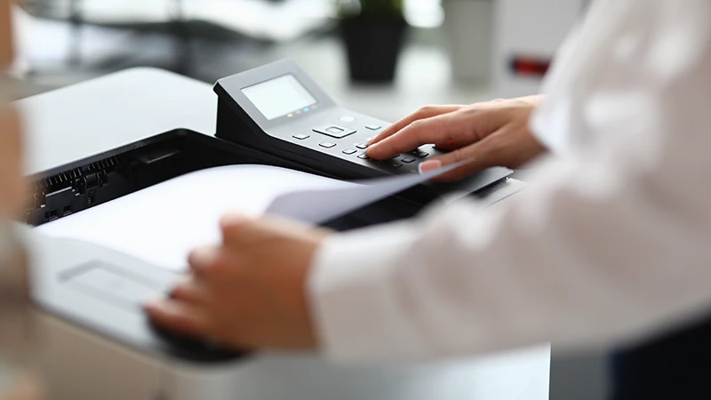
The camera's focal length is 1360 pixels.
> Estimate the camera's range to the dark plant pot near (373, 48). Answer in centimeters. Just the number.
285.9
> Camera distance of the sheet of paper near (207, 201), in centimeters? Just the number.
92.2
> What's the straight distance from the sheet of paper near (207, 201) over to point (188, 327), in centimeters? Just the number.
17.8
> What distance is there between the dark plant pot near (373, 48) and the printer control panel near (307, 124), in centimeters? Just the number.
184.1
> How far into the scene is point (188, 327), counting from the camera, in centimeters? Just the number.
75.9
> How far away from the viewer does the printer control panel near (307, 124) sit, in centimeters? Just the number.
103.8
